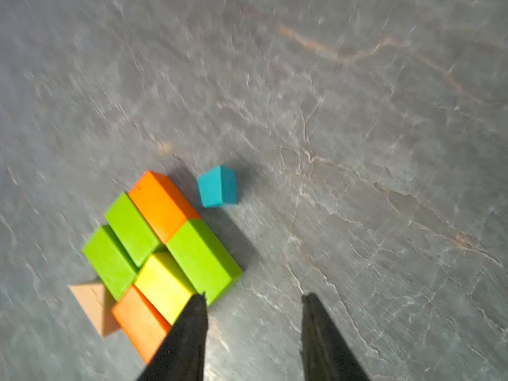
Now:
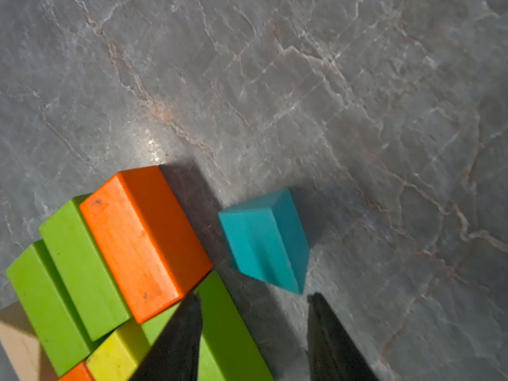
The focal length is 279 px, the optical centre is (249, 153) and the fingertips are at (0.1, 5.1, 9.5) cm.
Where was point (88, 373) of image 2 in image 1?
[135, 288]
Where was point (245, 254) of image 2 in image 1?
[212, 189]
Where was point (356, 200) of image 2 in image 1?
[263, 160]
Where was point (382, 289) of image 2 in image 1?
[284, 197]
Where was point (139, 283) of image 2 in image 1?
[162, 221]
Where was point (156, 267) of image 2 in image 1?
[171, 209]
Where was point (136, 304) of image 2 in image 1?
[162, 233]
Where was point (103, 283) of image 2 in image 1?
[142, 229]
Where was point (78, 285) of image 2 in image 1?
[128, 238]
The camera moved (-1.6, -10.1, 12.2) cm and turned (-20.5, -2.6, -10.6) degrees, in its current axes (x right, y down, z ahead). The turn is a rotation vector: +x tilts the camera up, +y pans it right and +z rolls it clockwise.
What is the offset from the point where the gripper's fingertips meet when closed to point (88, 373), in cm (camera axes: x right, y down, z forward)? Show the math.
Same point in image 1: (135, 288)
Lens distortion: small
With the camera's turn undone = (135, 288) rotated by (20.5, 2.6, 10.6) degrees = (147, 159)
Shift in y = 159 − 373 = -214 px
Pixels from centre = 159 − 153 = 6 px
Depth = (focal length × move down − pixels from centre × move ahead) / shift = (279 × (-10.1) − 6 × 12.2) / (-214) = (-2817.9 − 73.2) / (-214) = -2891.1 / (-214) = 13.5 cm
Right of the camera ≈ -7.8 cm
Down from the camera ≈ 9.9 cm
From the fingertips = (right, down, depth) − fingertips = (-7.8, 9.9, 13.5) − (0.1, 5.1, 9.5) = (-7.9, 4.8, 4.0) cm
Between the fingers? no
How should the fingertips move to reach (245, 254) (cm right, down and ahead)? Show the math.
Same point in image 1: (212, 189)
Lens distortion: small
With the camera's turn undone = (212, 189) rotated by (20.5, 2.6, 10.6) degrees = (228, 82)
Shift in y = 82 − 254 = -172 px
Pixels from centre = 82 − 153 = -71 px
Depth = (focal length × move down − pixels from centre × move ahead) / shift = (279 × (-10.1) − (-71) × 12.2) / (-172) = (-2817.9 − (-866.2)) / (-172) = -1951.7 / (-172) = 11.3 cm
Right of the camera ≈ -0.2 cm
Down from the camera ≈ 3.8 cm
From the fingertips = (right, down, depth) − fingertips = (-0.2, 3.8, 11.3) − (0.1, 5.1, 9.5) = (-0.3, -1.3, 1.8) cm
Between the fingers? no
